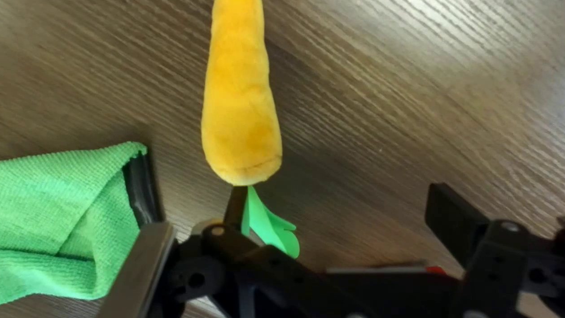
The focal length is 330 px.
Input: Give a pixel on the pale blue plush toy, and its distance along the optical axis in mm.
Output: I can't find the pale blue plush toy in this picture.
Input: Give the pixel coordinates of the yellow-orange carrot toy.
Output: column 240, row 119
